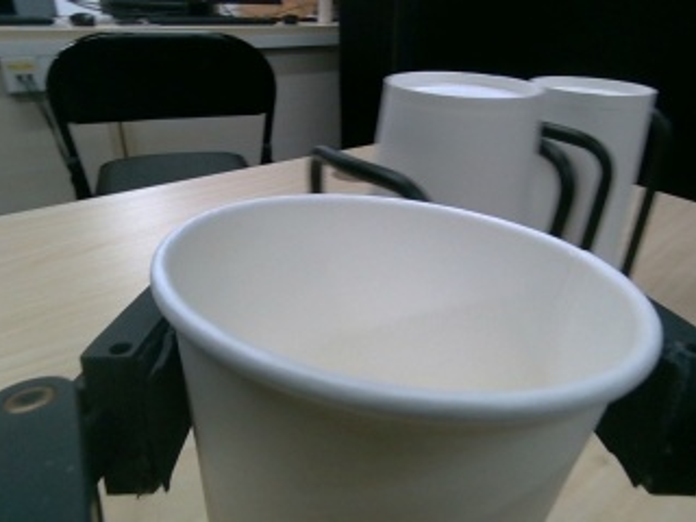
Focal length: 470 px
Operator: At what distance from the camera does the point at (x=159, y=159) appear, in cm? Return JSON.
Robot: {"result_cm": 127.4}
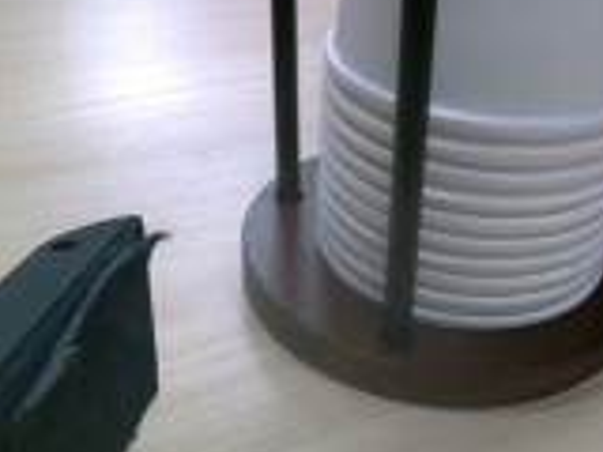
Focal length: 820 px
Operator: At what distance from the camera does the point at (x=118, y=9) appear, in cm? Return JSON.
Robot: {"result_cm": 39.5}
